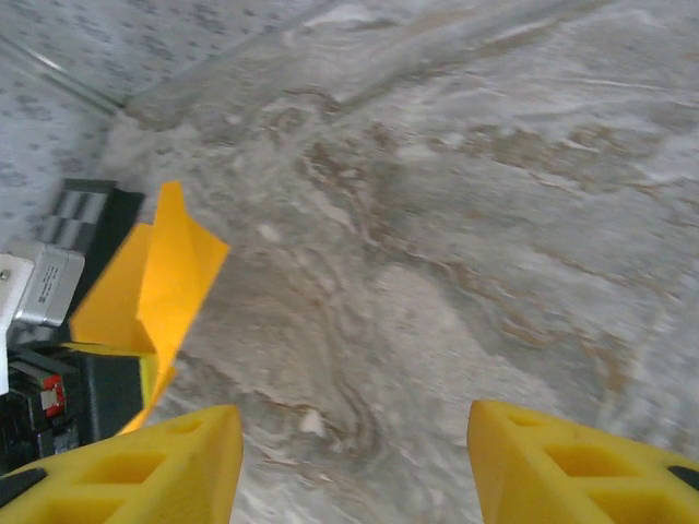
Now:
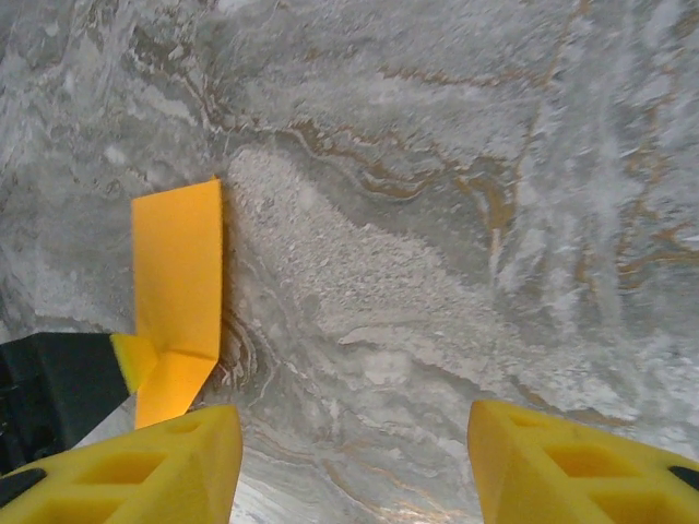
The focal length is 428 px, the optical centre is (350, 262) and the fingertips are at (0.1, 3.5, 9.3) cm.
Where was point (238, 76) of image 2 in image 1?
[403, 210]
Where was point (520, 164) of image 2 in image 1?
[637, 348]
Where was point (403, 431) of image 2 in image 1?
out of view
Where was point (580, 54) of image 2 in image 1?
[696, 285]
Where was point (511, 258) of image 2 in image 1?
[620, 416]
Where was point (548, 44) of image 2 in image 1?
[673, 270]
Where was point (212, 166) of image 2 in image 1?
[362, 269]
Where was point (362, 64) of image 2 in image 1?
[515, 236]
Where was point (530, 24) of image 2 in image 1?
[660, 252]
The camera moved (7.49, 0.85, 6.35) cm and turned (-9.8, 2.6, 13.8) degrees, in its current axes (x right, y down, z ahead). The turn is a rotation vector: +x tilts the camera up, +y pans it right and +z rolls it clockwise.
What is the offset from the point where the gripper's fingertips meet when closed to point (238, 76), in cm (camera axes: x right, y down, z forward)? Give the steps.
Match in image 1: (403, 210)
Lens distortion: small
With the camera's turn undone = (403, 210) rotated by (9.8, -2.6, -13.8) degrees = (362, 125)
Shift in x = 362 − 238 = 124 px
Pixels from centre = 362 − 350 = 12 px
Depth = (focal length × move right − pixels from centre × move ahead) / shift = (428 × 7.49 − 12 × 6.35) / 124 = (3205.72 − 76.2) / 124 = 3129.52 / 124 = 25.2 cm
Right of the camera = (x − centre x) × depth / focal length = (238 − 350) × 25.2 / 428 = -6.6 cm
Down from the camera = (y − centre y) × depth / focal length = (76 − 262) × 25.2 / 428 = -11.0 cm
Offset = (right, down, depth) − fingertips = (-6.6, -11.0, 25.2) − (0.1, 3.5, 9.3) = (-6.7, -14.5, 15.9) cm
Between the fingers? no
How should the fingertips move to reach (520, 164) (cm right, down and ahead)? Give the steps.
Match in image 1: (637, 348)
Lens distortion: small
With the camera's turn undone = (637, 348) rotated by (9.8, -2.6, -13.8) degrees = (611, 207)
Shift in x = 611 − 520 = 91 px
Pixels from centre = 611 − 350 = 261 px
Depth = (focal length × move right − pixels from centre × move ahead) / shift = (428 × 7.49 − 261 × 6.35) / 91 = (3205.72 − 1657.35) / 91 = 1548.37 / 91 = 17.0 cm
Right of the camera = (x − centre x) × depth / focal length = (520 − 350) × 17.0 / 428 = 6.8 cm
Down from the camera = (y − centre y) × depth / focal length = (164 − 262) × 17.0 / 428 = -3.9 cm
Offset = (right, down, depth) − fingertips = (6.8, -3.9, 17.0) − (0.1, 3.5, 9.3) = (6.7, -7.4, 7.7) cm
Between the fingers? no
